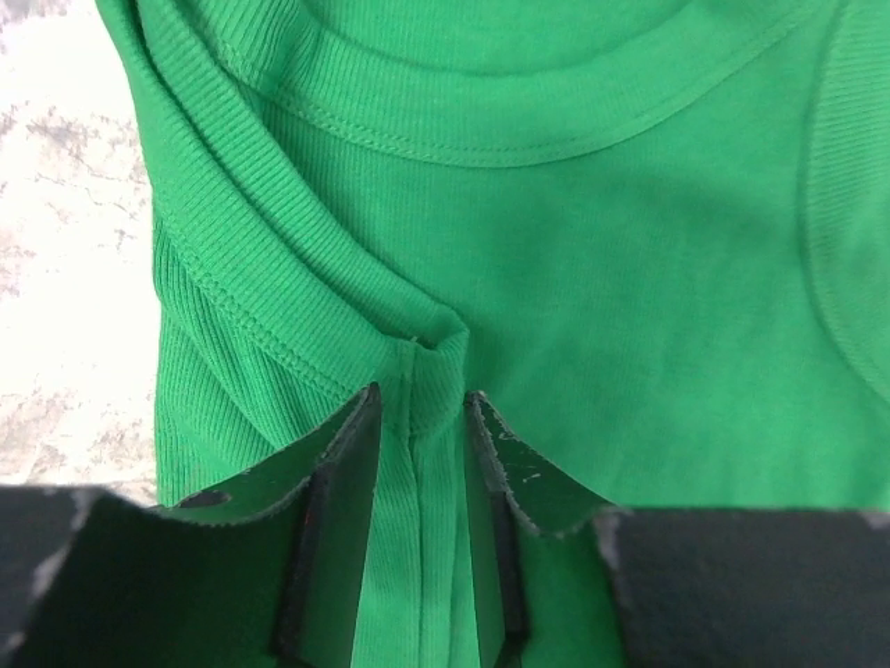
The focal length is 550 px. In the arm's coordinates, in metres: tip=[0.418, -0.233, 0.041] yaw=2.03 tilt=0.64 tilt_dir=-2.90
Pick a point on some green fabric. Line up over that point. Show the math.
Green fabric: pixel (598, 215)
Spot straight below the gripper: (417, 387)
Offset right in the picture ~ 0.055 m
Offset up in the picture ~ 0.050 m
Picture right, in the arm's axes = (cos(yaw), sin(yaw)) = (cos(2.03), sin(2.03)) = (-0.443, 0.896)
Picture up, in the arm's axes = (-sin(yaw), cos(yaw)) = (-0.896, -0.443)
Move = offset right * picture right + offset up * picture up = 0.055 * (-0.443, 0.896) + 0.050 * (-0.896, -0.443) = (-0.069, 0.027) m
New position = tip + move = (0.418, -0.233) + (-0.069, 0.027) = (0.349, -0.206) m
Length of the move = sqrt((-0.069)**2 + 0.027**2) = 0.074 m
Lined up before moving (within 0.02 m)? 0.074 >= 0.02, so no
